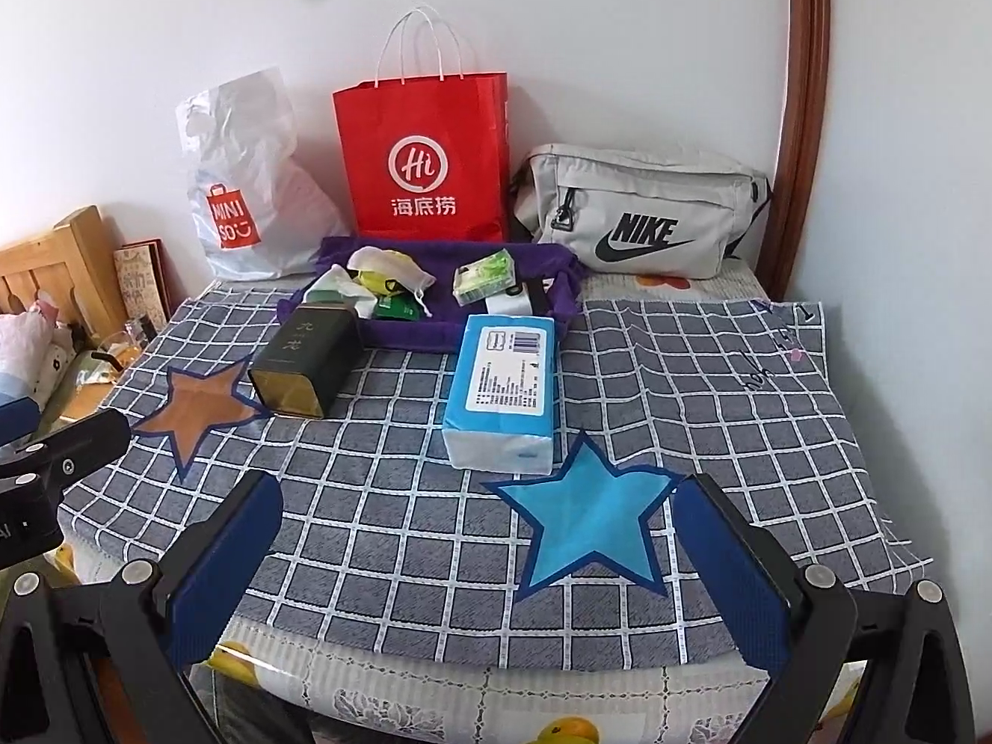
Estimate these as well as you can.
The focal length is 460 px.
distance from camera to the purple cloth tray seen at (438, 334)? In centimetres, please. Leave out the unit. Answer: 50.3
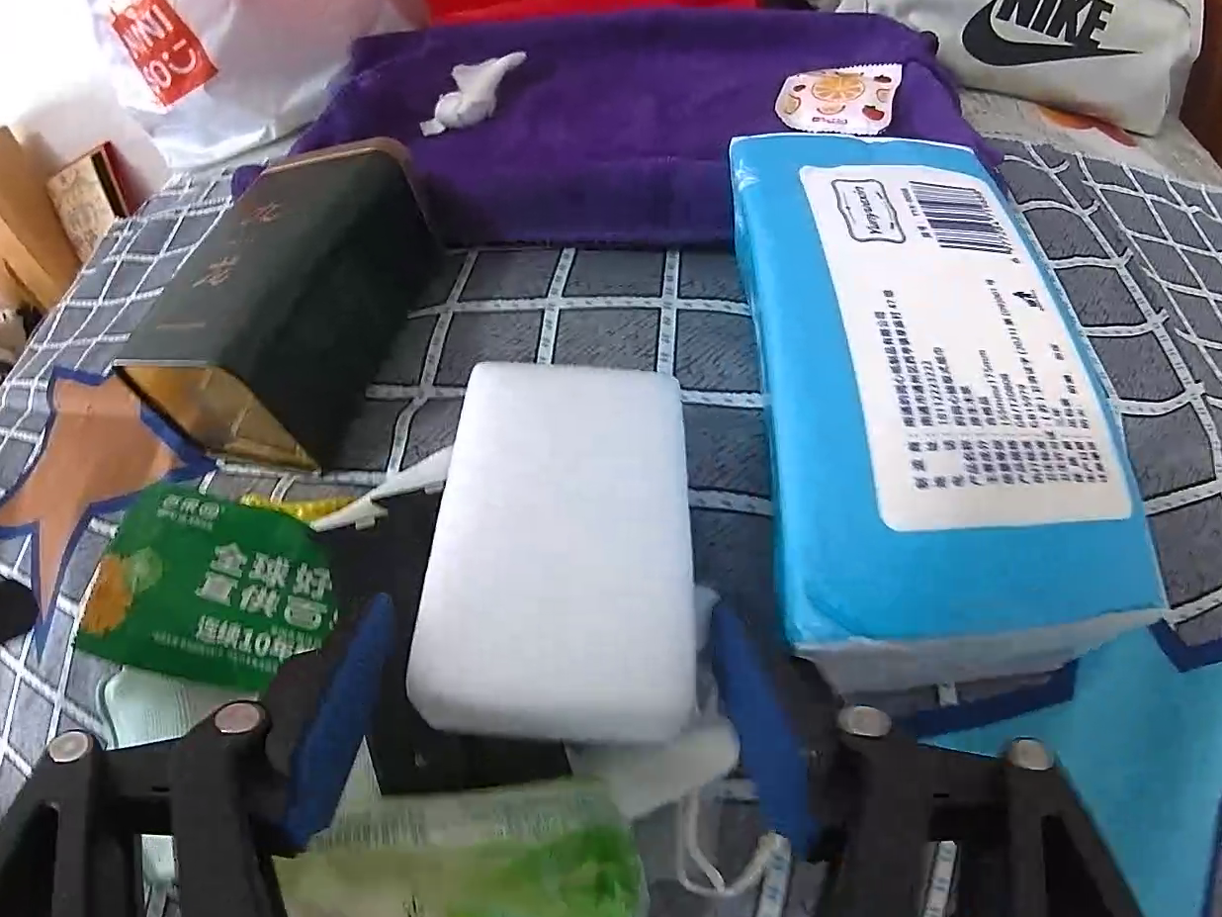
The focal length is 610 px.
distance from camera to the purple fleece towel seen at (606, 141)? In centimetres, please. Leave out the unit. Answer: 27.7
